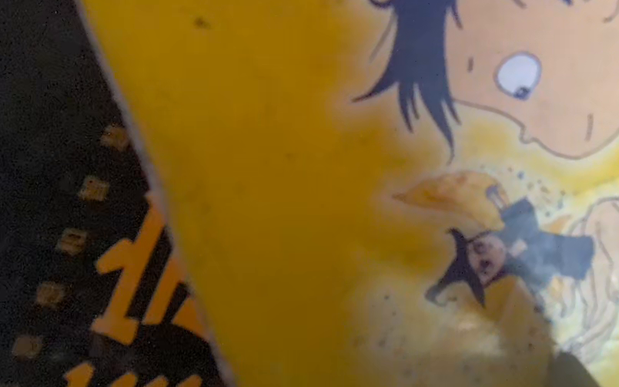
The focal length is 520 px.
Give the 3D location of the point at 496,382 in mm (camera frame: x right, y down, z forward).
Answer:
(32, 29, 91)

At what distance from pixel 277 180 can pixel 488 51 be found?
37 millimetres

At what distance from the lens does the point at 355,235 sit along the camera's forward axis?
8.4cm

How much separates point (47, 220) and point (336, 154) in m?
0.040

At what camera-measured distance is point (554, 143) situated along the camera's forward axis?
7.9 cm

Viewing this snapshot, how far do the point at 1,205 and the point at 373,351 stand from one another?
0.056 meters

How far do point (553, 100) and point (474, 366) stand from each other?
0.144ft

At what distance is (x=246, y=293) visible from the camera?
86 mm

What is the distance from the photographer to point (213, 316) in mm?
88

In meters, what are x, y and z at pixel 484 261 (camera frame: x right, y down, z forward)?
(0.029, 0.010, 0.086)

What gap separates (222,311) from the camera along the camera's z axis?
8.7 cm

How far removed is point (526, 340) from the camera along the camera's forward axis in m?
0.090

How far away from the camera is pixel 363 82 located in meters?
0.077

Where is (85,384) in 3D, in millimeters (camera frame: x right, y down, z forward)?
(-32, 25, 92)

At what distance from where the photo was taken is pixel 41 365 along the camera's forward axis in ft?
0.293

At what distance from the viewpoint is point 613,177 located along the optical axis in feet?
0.266
